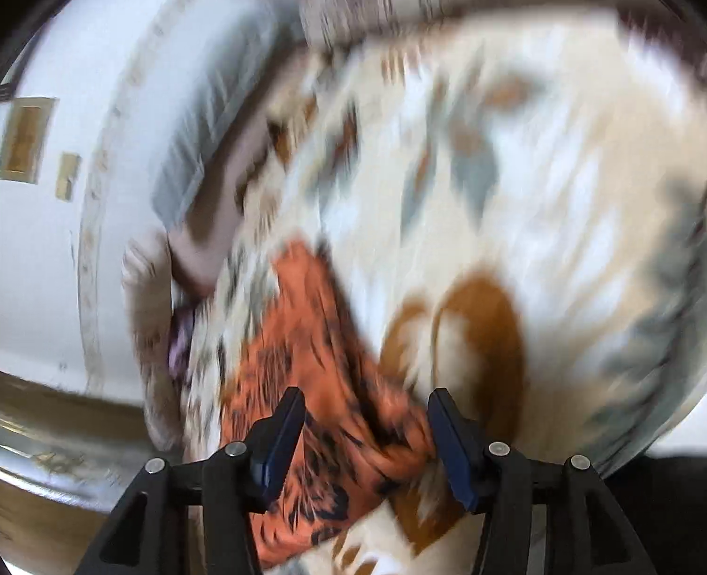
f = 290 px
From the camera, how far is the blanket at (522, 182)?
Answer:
126 mm or so.
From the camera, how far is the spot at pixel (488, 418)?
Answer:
115 mm or so.
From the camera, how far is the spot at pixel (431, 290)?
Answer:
163 mm or so.
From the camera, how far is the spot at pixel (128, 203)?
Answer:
744 mm or so.
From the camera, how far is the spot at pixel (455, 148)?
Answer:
170 mm or so.
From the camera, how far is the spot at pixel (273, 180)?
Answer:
524 mm or so.
